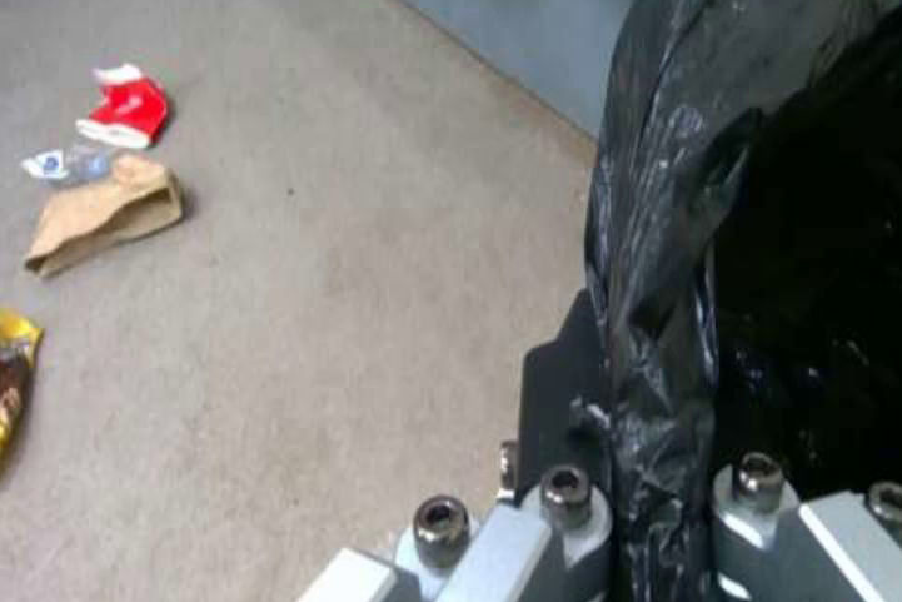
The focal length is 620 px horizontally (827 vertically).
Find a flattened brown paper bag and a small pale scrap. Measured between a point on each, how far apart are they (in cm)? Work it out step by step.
Flattened brown paper bag: at (103, 215), depth ≈ 73.0 cm
Small pale scrap: at (61, 163), depth ≈ 84.9 cm
Difference in the image plane ≈ 16.2 cm
Depth difference = 84.9 - 73.0 = 11.9 cm
Distance = √(difference in the image plane² + depth difference²) = √(16.2² + 11.9²) = 20.1 cm
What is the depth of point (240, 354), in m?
0.64
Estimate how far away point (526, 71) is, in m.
0.72
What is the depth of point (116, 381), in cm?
65.1
